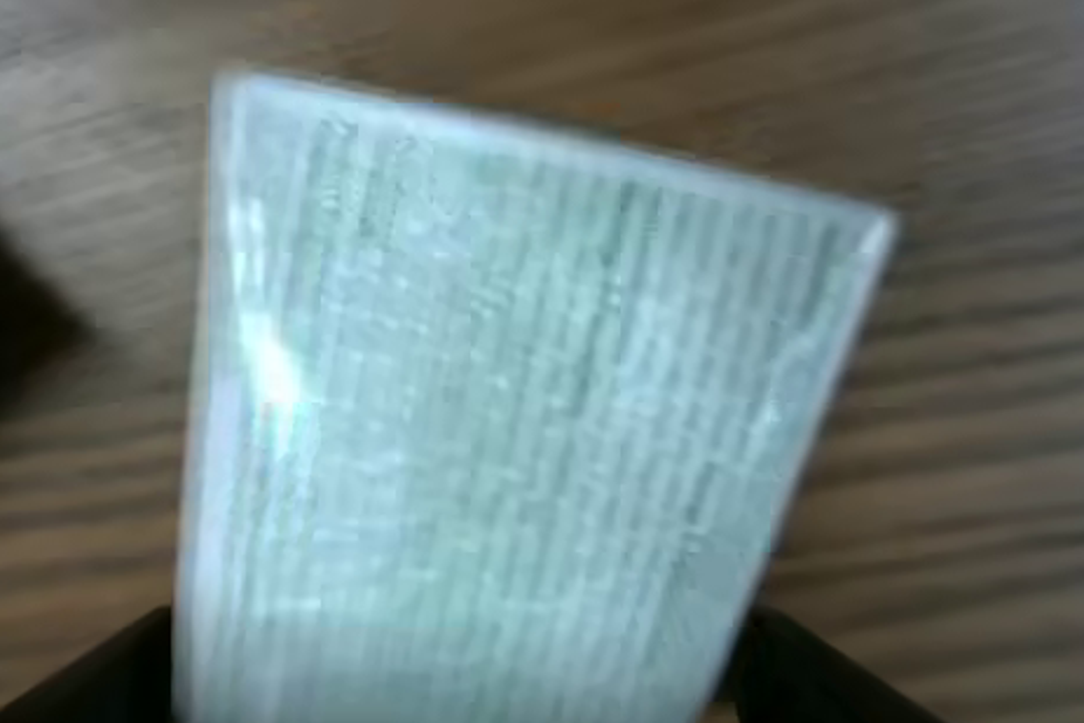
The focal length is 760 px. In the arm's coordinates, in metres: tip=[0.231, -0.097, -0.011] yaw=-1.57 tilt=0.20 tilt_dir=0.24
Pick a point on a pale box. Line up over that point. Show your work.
Pale box: at (495, 469)
Going straight down, the gripper lands at: (465, 645)
Offset right in the picture ≈ 0.004 m
Offset up in the picture ≈ 0.029 m
Picture right, in the arm's axes = (cos(yaw), sin(yaw)) = (cos(-1.57), sin(-1.57)) = (0.001, -1.000)
Picture up, in the arm's axes = (-sin(yaw), cos(yaw)) = (1.000, 0.001)
Move = offset right * picture right + offset up * picture up = 0.004 * (0.001, -1.000) + 0.029 * (1.000, 0.001) = (0.029, -0.004) m
Target = tip + move = (0.231, -0.097) + (0.029, -0.004) = (0.260, -0.101) m
Length of the move = sqrt(0.029^2 + (-0.004)^2) = 0.029 m
Lined up before moving (within 0.02 m)? 0.029 >= 0.02, so no
